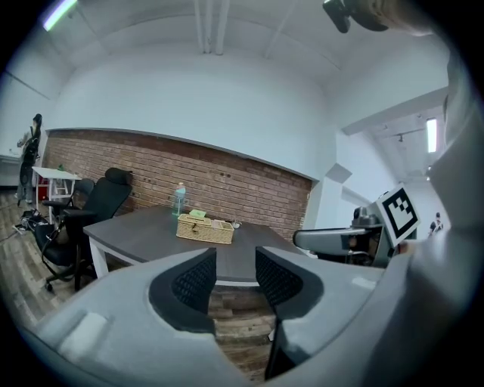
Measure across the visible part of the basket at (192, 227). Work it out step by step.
Actual size ≈ 30.7 cm
Edge pixels: (177, 224), (232, 235)
Size in the image = sqrt((232 - 177)^2 + (235 - 224)^2) = 56 px
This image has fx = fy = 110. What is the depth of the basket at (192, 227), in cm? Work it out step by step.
Distance = focal length * actual size / size in the image = 110 * 30.7 / 56 = 60.3 cm
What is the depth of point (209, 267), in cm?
9.4
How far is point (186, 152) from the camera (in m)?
1.077
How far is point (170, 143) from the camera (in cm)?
103.7
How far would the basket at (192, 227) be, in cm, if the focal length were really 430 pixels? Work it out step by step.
Distance = focal length * actual size / size in the image = 430 * 30.7 / 56 = 235.7 cm
